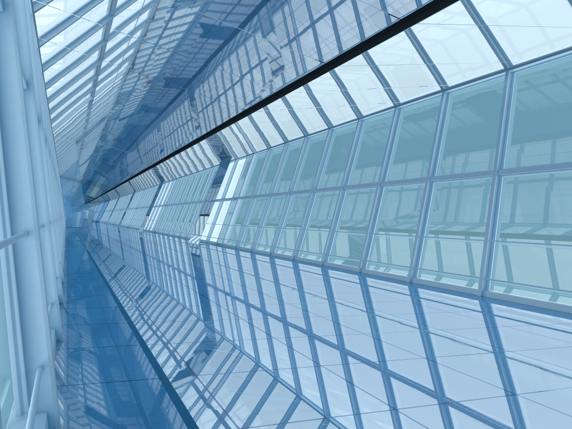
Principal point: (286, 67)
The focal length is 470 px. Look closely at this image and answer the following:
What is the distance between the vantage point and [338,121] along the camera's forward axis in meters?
15.5

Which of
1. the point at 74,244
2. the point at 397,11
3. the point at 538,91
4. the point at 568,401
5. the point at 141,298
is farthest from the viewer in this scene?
the point at 538,91

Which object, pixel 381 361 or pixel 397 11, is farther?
pixel 397 11

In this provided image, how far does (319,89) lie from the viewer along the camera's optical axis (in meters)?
9.52

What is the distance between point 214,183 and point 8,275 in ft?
84.0

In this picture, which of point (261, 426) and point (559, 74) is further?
point (559, 74)

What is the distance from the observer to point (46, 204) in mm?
4341

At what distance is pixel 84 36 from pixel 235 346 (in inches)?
262

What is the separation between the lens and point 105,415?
103 inches

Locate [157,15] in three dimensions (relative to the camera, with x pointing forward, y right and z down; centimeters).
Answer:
(746, -203, -81)

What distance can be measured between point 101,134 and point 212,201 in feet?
24.7

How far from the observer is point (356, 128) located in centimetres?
1540

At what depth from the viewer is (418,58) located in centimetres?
800

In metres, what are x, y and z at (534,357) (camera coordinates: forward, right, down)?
(4.29, 2.25, 2.64)

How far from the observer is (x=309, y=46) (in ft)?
23.7

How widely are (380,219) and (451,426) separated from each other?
130ft

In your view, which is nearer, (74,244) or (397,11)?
(397,11)

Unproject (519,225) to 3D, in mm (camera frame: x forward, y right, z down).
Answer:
(47736, 23596, 15975)

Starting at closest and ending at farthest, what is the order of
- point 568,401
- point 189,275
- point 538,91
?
point 568,401 < point 189,275 < point 538,91

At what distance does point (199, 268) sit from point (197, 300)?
15.4 ft

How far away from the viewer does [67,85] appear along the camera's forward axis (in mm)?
12671

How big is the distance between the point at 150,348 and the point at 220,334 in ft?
2.72

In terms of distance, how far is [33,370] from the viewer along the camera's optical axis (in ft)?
7.93
